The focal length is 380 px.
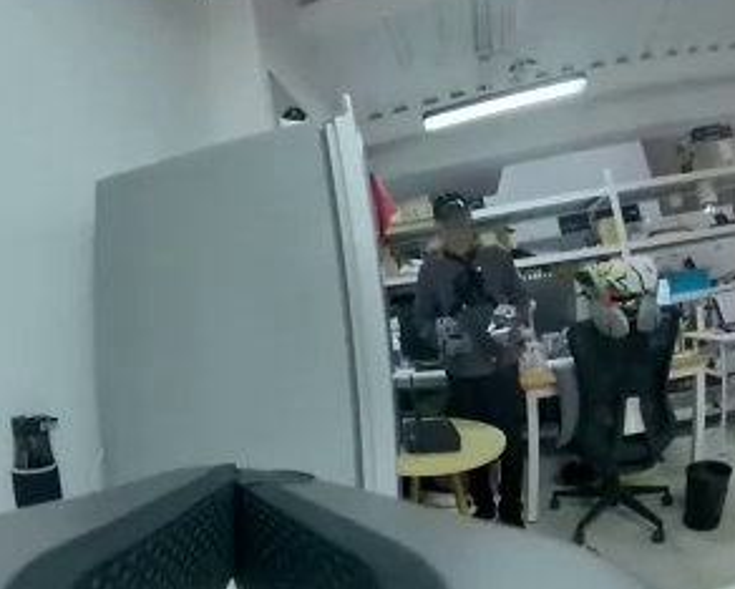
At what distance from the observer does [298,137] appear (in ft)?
2.027

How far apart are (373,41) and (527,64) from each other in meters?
1.005

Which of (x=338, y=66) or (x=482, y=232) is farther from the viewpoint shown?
(x=482, y=232)

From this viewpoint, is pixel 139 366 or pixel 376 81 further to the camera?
pixel 376 81

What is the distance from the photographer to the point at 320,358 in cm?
59.4

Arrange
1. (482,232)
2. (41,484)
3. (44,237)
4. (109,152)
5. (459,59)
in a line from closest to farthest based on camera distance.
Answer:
(41,484) → (44,237) → (109,152) → (459,59) → (482,232)

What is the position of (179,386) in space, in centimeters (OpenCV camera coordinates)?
(-32.2, 16.9, 60.4)

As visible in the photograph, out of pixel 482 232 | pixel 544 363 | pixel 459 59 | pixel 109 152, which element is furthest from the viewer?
pixel 482 232

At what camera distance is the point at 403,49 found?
2.501 m

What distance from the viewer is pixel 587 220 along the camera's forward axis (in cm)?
349.6

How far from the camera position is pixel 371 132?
11.341 feet

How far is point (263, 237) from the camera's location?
61.1 centimetres

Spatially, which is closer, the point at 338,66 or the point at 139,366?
the point at 139,366

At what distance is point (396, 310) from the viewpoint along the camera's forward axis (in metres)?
3.167

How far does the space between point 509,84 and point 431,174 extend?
1.096 metres

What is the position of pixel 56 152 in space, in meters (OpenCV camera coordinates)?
(-0.696, -0.340, 0.640)

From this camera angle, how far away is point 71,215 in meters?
0.677

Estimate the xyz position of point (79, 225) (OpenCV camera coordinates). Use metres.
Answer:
(-0.658, -0.164, 0.698)

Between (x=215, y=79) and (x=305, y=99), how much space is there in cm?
56.0

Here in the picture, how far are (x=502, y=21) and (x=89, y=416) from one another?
3.113 meters

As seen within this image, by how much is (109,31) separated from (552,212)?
3394 mm

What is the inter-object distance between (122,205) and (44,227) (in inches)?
8.07

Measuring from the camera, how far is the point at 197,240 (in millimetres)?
617
